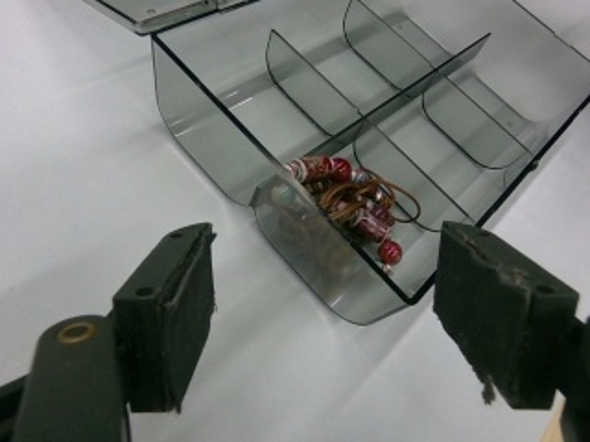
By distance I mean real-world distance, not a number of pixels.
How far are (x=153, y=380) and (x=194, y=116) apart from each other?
0.332 feet

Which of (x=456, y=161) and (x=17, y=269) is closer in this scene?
(x=17, y=269)

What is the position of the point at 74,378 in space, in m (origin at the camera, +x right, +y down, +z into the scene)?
(-0.031, 0.022, 0.055)

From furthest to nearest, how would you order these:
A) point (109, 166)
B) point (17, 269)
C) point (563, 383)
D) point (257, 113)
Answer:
point (257, 113)
point (109, 166)
point (17, 269)
point (563, 383)

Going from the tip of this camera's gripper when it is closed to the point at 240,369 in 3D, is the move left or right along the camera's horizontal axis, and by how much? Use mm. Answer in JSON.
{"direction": "left", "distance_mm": 29}

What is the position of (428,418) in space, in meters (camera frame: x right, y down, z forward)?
(0.049, 0.072, 0.145)

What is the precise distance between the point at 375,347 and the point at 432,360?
0.080ft

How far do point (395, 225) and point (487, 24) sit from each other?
0.453ft

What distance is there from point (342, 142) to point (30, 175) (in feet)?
0.406

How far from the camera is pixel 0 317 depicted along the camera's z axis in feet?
0.408

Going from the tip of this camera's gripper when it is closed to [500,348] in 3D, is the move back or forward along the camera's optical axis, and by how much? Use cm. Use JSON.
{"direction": "back", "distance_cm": 4.0}

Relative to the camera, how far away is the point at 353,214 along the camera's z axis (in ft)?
0.503

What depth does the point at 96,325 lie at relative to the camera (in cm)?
6.7

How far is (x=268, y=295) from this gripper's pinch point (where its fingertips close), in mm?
49

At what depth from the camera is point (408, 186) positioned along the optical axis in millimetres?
189

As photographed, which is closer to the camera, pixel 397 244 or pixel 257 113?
pixel 397 244

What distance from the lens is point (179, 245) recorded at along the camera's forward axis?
0.084 meters

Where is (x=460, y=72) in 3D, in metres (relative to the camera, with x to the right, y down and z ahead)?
(0.098, -0.088, 0.237)

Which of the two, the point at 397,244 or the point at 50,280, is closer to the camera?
the point at 50,280

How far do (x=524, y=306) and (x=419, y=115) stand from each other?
16.3 cm

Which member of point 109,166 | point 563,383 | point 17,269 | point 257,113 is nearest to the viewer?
point 563,383

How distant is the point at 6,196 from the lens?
0.142m

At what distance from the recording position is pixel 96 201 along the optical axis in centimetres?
15.0

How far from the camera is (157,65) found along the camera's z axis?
0.467 ft

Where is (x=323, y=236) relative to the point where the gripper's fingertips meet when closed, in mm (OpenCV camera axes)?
(-1, -2, 12)

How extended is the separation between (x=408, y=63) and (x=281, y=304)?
0.147m

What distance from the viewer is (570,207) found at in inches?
8.60
